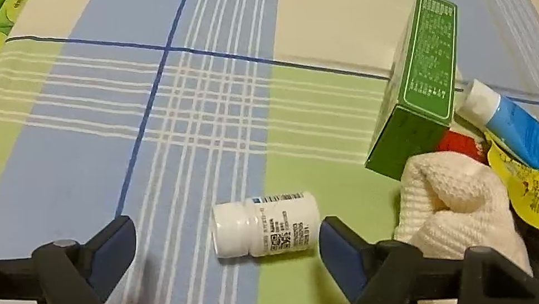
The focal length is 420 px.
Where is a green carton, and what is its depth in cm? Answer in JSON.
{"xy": [418, 101], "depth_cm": 18.3}
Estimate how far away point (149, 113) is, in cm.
23.8
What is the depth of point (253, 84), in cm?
25.6
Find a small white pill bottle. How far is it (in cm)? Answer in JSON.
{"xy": [266, 225], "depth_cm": 17.2}
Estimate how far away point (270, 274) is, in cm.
18.3
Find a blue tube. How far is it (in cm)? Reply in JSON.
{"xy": [523, 134], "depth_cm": 22.5}
